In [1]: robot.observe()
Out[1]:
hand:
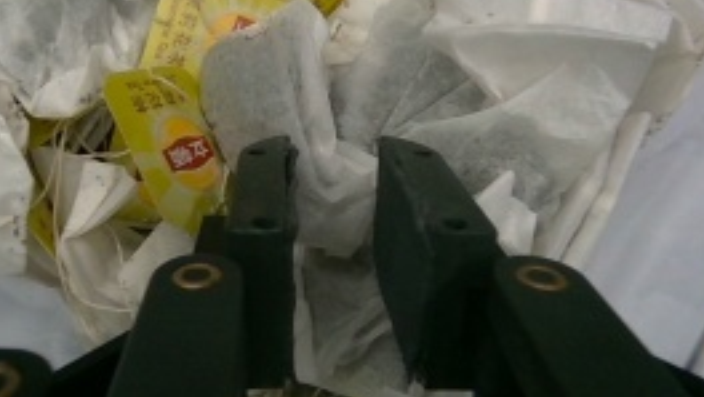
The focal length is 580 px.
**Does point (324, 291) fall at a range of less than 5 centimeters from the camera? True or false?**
False

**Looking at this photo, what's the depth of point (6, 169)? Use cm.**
Around 10.2 centimeters

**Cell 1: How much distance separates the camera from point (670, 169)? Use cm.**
Around 17.5 centimeters

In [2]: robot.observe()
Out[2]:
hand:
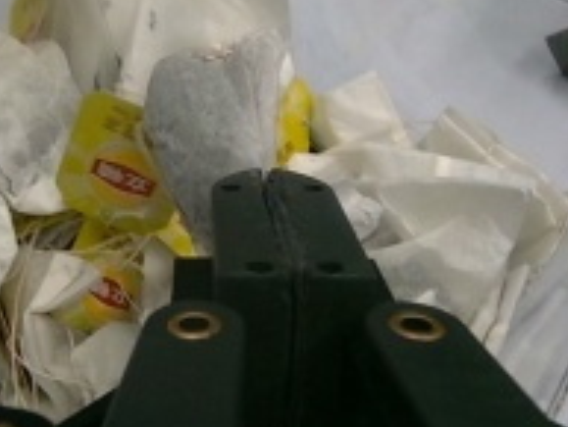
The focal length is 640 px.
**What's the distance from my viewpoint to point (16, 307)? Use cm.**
Around 13.7 centimeters

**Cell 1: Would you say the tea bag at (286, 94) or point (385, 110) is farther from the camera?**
Point (385, 110)

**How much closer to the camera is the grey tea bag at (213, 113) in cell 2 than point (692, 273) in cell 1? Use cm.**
5.3 centimeters

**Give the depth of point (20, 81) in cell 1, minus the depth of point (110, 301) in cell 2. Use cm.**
-3.4 centimeters

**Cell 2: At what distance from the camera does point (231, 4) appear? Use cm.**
Around 18.5 centimeters

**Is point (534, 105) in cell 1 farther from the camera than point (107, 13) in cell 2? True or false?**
False

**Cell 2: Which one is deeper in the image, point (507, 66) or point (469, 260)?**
Point (507, 66)

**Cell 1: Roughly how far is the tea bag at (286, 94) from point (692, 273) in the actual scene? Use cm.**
Around 13.3 centimeters

